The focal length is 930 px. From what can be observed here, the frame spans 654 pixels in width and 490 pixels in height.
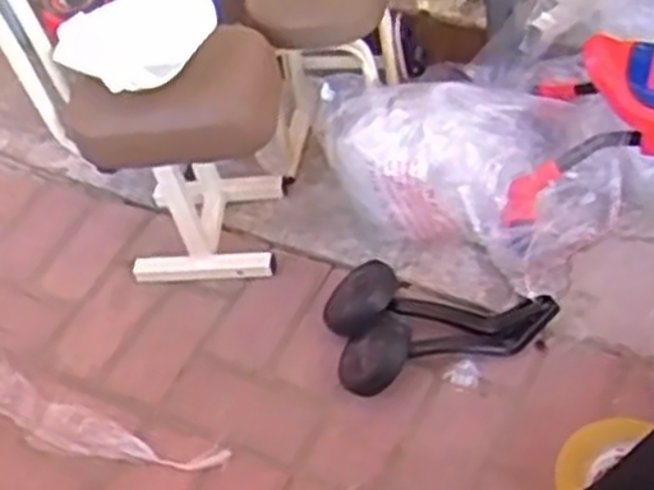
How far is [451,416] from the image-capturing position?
1.127 m

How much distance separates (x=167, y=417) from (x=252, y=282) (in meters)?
0.231

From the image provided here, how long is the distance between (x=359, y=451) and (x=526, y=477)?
200mm

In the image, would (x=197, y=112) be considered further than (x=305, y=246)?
No

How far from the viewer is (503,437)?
1107 millimetres

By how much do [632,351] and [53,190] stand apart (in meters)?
0.901

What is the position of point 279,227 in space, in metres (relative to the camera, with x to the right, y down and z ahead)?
(-0.069, -0.024, 1.343)

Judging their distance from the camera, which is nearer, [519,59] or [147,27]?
[147,27]

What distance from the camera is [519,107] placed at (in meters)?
1.185

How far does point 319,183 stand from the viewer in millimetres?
1403

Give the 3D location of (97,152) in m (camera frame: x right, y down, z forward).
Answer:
(-0.274, -0.110, 1.112)

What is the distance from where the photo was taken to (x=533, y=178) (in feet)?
3.765

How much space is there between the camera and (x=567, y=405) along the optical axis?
3.666 ft

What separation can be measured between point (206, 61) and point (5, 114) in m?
0.657

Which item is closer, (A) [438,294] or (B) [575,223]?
(B) [575,223]

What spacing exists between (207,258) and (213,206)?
0.352 ft

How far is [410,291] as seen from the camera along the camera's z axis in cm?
125.1

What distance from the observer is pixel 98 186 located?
4.784 ft

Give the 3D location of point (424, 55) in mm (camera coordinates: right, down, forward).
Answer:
(150, -289, 1439)

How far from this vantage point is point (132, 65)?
105.3 centimetres

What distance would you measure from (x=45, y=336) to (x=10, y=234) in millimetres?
224
